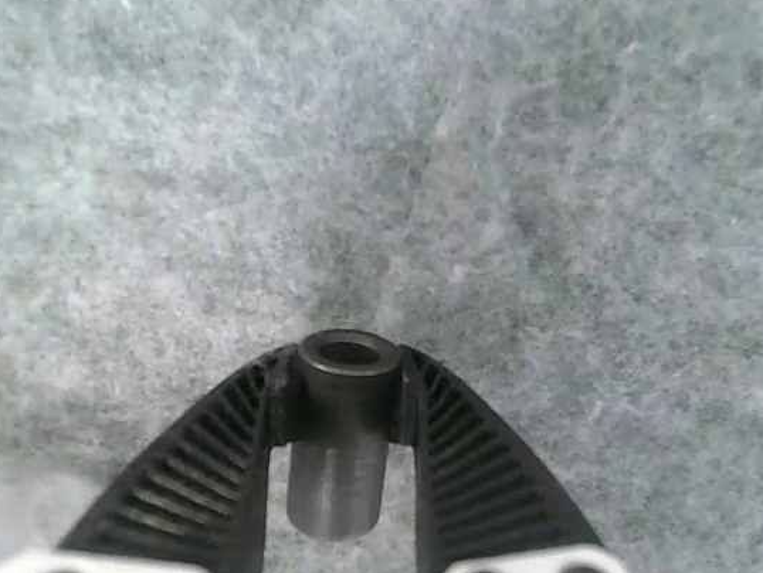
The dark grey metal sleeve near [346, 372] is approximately 16mm in width.
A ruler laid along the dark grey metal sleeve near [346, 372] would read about 39mm.
